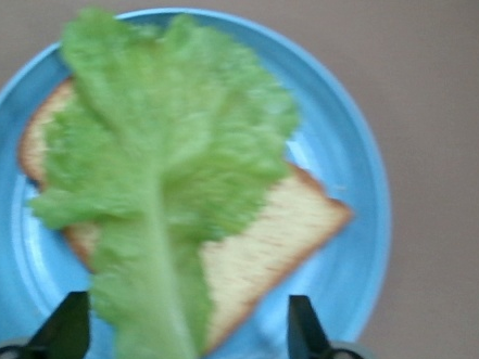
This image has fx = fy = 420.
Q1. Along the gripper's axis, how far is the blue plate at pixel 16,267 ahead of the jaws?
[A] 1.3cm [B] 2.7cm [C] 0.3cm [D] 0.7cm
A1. B

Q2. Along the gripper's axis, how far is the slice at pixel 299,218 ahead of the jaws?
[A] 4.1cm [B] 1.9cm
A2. A

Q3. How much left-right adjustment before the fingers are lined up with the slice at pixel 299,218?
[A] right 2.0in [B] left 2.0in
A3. A

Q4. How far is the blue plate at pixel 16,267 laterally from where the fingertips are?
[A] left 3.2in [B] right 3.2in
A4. A

